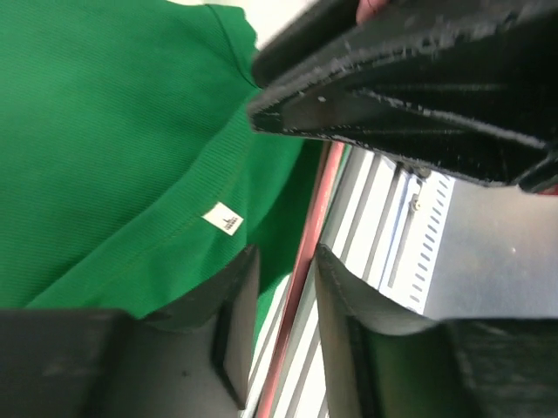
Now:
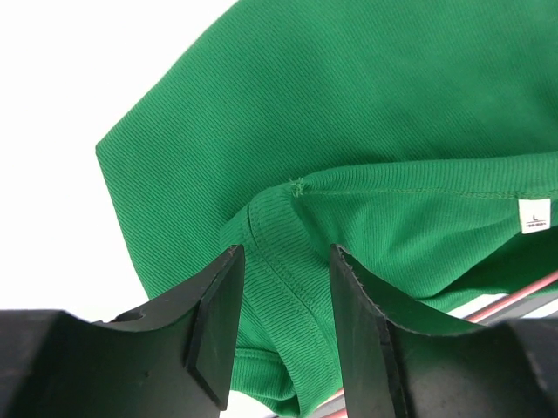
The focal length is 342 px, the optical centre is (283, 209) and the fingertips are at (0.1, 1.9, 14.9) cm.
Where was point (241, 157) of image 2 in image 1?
out of view
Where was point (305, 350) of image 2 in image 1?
out of view
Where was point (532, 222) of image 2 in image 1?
[228, 224]
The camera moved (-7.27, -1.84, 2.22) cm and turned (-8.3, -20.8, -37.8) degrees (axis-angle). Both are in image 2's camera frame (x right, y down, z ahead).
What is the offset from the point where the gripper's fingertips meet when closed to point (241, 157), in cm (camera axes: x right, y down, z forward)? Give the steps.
In image 1: out of view, so can't triangulate
Depth by eye ≈ 16.1 cm
Right of the camera = (x - centre x) · depth / focal length = (241 - 283) · 16.1 / 342 = -2.0 cm
Down from the camera = (y - centre y) · depth / focal length = (157 - 209) · 16.1 / 342 = -2.4 cm
Offset = (right, down, depth) - fingertips = (-2.0, -2.4, 16.1) - (0.1, 1.9, 14.9) = (-2.1, -4.3, 1.2) cm
Between the fingers? no
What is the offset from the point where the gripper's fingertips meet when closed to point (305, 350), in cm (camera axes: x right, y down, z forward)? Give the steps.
In image 1: out of view, so can't triangulate
Depth by eye ≈ 16.2 cm
Right of the camera = (x - centre x) · depth / focal length = (305 - 283) · 16.2 / 342 = 1.0 cm
Down from the camera = (y - centre y) · depth / focal length = (350 - 209) · 16.2 / 342 = 6.7 cm
Offset = (right, down, depth) - fingertips = (1.0, 6.7, 16.2) - (0.1, 1.9, 14.9) = (0.9, 4.8, 1.3) cm
Between the fingers? no
